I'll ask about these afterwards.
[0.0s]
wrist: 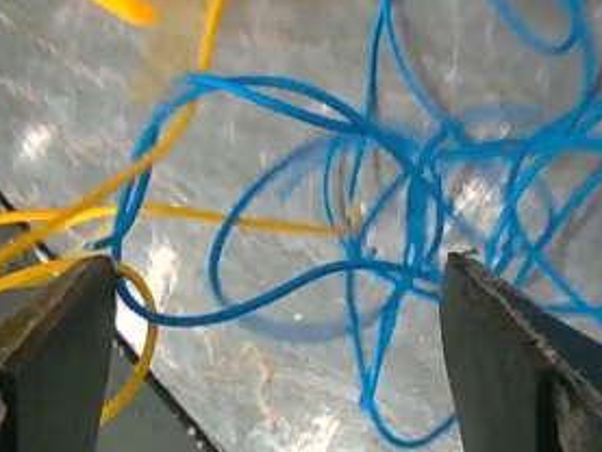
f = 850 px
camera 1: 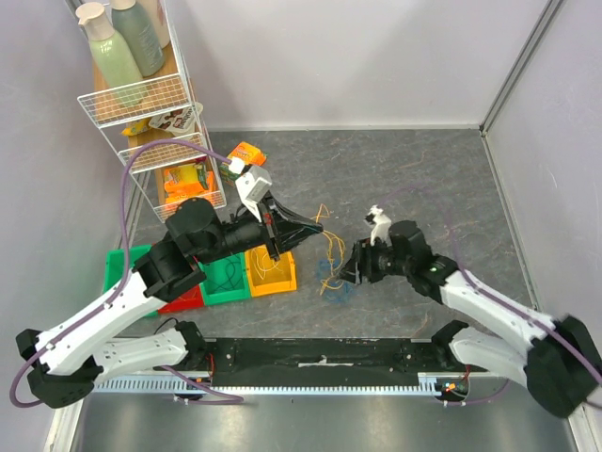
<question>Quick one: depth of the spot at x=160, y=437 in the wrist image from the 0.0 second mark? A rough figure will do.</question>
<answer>31 centimetres</answer>
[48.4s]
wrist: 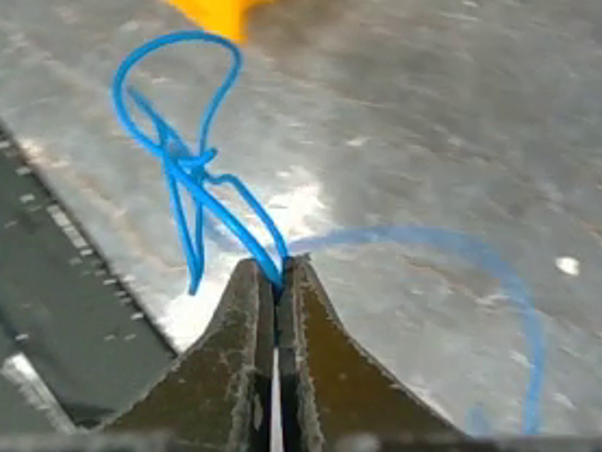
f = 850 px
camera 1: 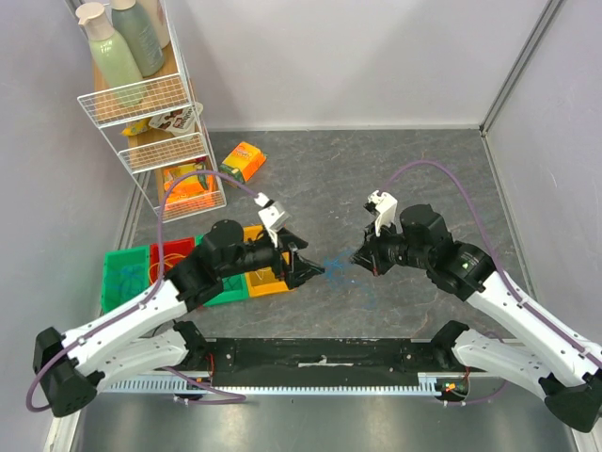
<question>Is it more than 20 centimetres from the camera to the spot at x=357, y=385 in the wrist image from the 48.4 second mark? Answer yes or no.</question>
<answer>no</answer>
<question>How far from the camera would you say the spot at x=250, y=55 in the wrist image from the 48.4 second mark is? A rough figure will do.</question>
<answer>38 centimetres</answer>
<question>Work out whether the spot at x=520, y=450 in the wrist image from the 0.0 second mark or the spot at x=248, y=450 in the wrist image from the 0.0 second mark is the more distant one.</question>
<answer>the spot at x=248, y=450 in the wrist image from the 0.0 second mark</answer>
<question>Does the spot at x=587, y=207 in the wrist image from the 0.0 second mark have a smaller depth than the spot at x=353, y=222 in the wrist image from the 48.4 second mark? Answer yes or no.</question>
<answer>yes</answer>
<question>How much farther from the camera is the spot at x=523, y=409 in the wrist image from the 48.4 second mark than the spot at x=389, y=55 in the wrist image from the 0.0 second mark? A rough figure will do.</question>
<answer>10 centimetres</answer>
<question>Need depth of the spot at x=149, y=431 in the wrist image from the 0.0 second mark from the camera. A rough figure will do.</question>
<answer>31 centimetres</answer>
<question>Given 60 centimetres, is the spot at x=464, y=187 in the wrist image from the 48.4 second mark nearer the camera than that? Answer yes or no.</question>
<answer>yes</answer>
